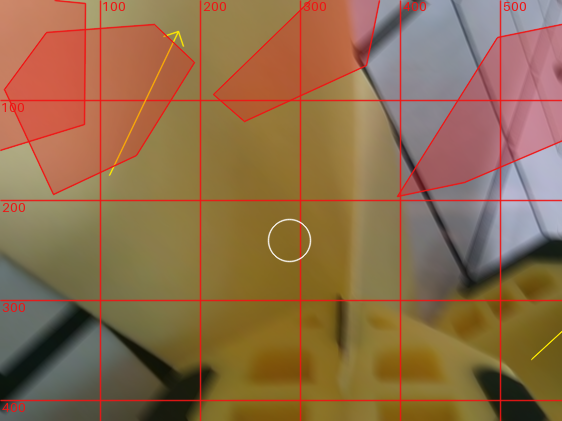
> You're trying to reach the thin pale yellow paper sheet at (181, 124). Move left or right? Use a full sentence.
To line up with the thin pale yellow paper sheet at (181, 124), the gripper must shift left.
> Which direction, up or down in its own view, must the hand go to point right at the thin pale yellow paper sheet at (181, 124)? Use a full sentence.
In the wrist camera frame, the gripper points at the thin pale yellow paper sheet at (181, 124) by going up.
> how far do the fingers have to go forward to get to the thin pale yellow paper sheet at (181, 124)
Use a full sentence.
The fingertips would draw level with the thin pale yellow paper sheet at (181, 124) after a forward move of 0.4 inches.
